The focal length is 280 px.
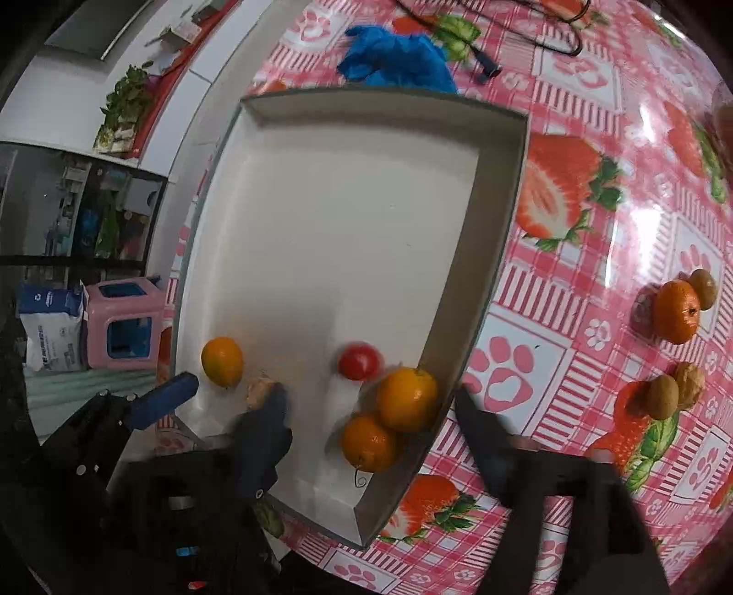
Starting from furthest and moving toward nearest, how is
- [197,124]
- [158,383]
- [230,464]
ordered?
[197,124]
[158,383]
[230,464]

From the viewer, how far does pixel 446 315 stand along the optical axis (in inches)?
6.16

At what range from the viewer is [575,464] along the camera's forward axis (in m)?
0.06

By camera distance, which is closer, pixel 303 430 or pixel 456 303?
pixel 456 303

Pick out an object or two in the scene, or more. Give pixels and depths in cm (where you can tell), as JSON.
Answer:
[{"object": "brown nut", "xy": [703, 288]}, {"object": "tray", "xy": [348, 219], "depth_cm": 17.4}, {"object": "blue bag", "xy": [396, 59]}, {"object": "orange", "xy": [677, 312]}]

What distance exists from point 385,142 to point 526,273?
0.12 m

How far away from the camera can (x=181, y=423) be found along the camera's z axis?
0.21 metres

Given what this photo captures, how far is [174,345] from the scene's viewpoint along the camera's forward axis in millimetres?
199

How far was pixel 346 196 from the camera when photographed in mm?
174

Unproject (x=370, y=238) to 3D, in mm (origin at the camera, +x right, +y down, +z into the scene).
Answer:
(1, -46, 170)

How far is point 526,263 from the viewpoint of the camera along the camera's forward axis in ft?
0.47

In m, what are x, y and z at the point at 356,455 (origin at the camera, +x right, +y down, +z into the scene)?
(-0.007, 0.081, 0.146)

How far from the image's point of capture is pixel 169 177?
103.5 cm

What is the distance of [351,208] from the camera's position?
17.3cm

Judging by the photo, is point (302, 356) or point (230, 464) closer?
point (230, 464)

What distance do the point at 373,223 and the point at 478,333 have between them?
0.305ft

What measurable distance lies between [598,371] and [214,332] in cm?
29.1

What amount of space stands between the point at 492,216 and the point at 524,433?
0.13 m
